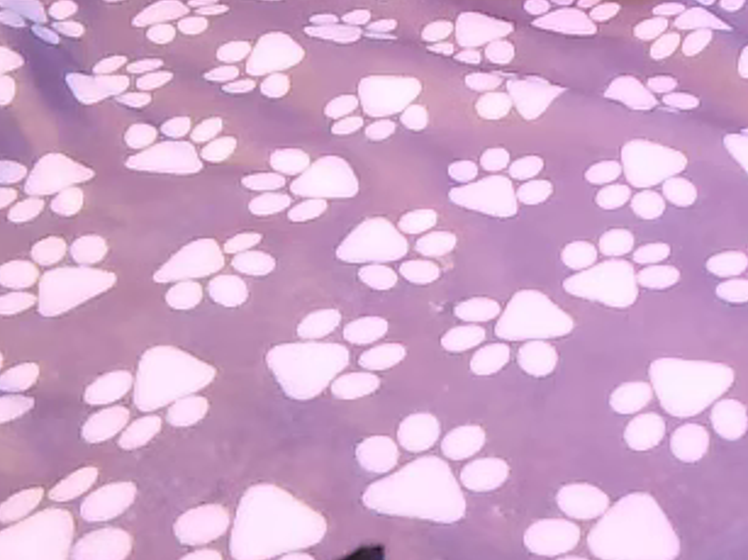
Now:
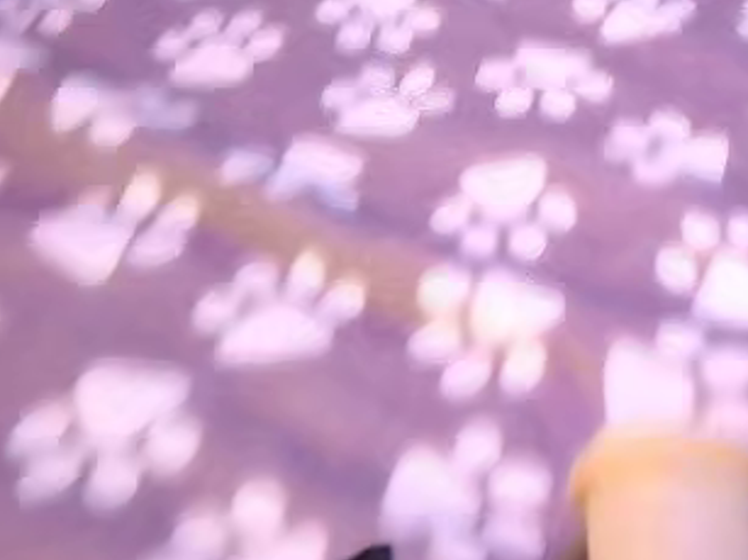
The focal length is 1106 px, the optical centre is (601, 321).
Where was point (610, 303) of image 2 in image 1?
out of view
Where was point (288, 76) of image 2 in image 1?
out of view
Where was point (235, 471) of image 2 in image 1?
out of view
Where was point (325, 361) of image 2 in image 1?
out of view
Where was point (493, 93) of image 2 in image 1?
out of view
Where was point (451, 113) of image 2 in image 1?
out of view
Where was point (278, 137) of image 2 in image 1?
out of view
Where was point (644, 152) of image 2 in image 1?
out of view
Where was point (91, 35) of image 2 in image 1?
out of view
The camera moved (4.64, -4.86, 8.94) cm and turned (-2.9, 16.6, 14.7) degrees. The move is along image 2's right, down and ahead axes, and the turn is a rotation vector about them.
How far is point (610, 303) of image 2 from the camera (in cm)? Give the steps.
Same point in image 1: out of view, so can't triangulate
Depth by eye ≈ 23.6 cm
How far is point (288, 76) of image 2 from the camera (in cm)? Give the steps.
Same point in image 1: out of view, so can't triangulate
Depth by eye ≈ 28.8 cm
